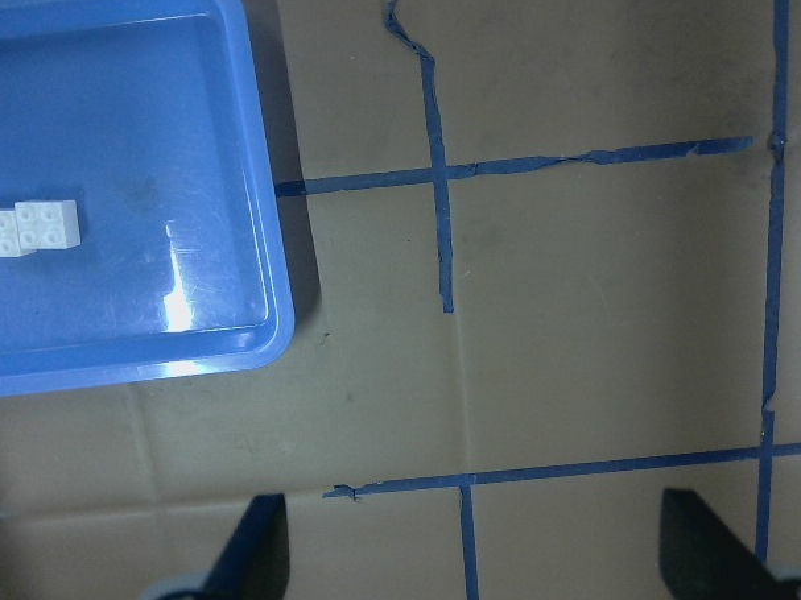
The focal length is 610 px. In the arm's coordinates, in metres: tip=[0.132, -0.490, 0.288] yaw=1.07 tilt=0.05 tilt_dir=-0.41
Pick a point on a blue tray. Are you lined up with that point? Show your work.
Blue tray: pixel (129, 112)
Spot straight below the gripper: (440, 297)
Gap right in the picture ≈ -0.210 m
Gap up in the picture ≈ 0.136 m
Picture right, in the arm's axes = (cos(yaw), sin(yaw)) = (cos(1.07), sin(1.07)) = (0.480, 0.877)
Picture up, in the arm's axes = (-sin(yaw), cos(yaw)) = (-0.877, 0.480)
Move = gap right * picture right + gap up * picture up = -0.210 * (0.480, 0.877) + 0.136 * (-0.877, 0.480) = (-0.220, -0.119) m
Target = tip + move = (0.132, -0.490) + (-0.220, -0.119) = (-0.088, -0.609) m
Distance to move = sqrt((-0.220)^2 + (-0.119)^2) = 0.250 m
Lined up (within 0.02 m)? 0.250 >= 0.02, so no
